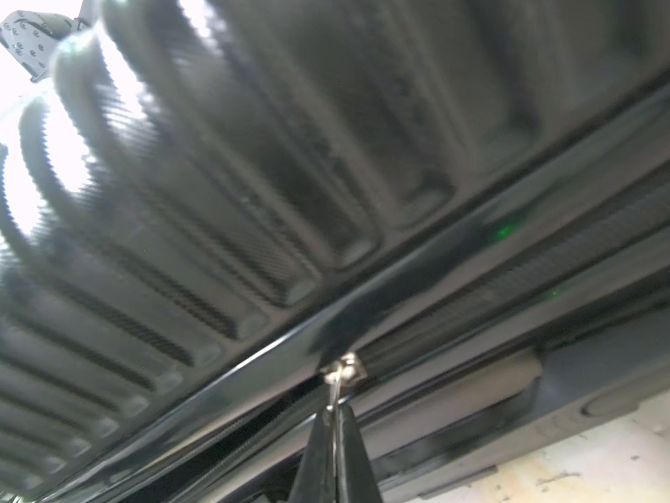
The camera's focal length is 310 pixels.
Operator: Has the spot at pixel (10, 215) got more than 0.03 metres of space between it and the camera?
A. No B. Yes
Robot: B
